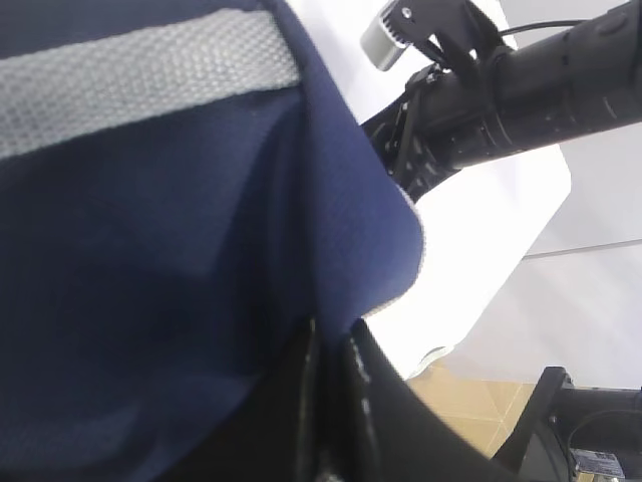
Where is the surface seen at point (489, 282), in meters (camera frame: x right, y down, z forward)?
(0.190, 0.066, 0.559)

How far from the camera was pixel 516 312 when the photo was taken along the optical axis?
1241 millimetres

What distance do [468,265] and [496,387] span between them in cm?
141.0

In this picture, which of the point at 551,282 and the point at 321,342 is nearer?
the point at 321,342

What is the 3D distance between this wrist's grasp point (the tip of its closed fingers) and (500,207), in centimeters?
53.4

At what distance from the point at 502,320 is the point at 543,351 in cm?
11.9

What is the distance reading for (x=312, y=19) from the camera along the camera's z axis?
0.451 meters

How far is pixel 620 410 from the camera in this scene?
557 millimetres

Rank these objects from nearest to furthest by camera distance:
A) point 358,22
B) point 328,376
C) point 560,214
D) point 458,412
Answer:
point 328,376
point 358,22
point 560,214
point 458,412

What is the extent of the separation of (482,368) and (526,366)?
0.143m

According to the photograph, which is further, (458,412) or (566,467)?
(458,412)

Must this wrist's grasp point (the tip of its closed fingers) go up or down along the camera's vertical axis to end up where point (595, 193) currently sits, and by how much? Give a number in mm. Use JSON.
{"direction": "up", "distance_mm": 91}

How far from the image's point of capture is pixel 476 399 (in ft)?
5.524

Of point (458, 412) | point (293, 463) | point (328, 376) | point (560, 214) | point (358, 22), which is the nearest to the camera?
point (293, 463)

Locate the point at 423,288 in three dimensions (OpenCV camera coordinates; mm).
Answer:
(101, 63, 483)

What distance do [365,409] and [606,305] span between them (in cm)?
117.0

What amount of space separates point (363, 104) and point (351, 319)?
39.4 cm

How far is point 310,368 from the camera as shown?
0.093 m

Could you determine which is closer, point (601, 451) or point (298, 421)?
point (298, 421)

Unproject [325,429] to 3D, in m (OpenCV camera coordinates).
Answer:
(0.001, 0.041, 0.100)

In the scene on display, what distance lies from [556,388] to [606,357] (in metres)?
0.646

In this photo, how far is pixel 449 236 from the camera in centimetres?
52.7

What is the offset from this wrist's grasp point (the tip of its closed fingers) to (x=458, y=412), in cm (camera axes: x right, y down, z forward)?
(44.6, 57.7, 149.3)

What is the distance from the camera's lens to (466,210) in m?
0.557

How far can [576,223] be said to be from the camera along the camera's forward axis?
3.317 feet

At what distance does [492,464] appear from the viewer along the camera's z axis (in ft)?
0.209

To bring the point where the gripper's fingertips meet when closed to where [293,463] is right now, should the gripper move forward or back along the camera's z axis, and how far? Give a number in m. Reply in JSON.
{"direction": "back", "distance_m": 0.057}
